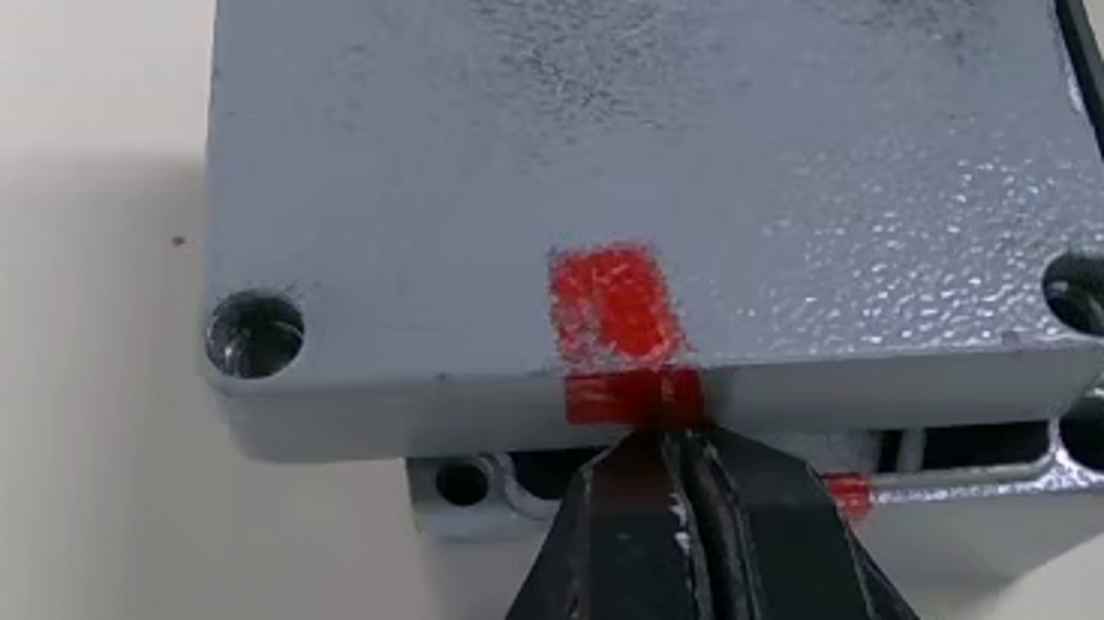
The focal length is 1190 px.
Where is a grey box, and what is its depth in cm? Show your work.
Location: (690, 1)
Edge pixels: (216, 108), (1069, 64)
Apparent span = √((1069 − 216)² + (108 − 64)²) = 854 px
True span ≈ 7.3 cm
Distance from the camera = focal length × true span ÷ apparent span = 1190 × 7.3 ÷ 854 = 10.2 cm
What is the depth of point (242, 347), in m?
0.092
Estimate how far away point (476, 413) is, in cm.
9.4
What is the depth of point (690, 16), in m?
0.103
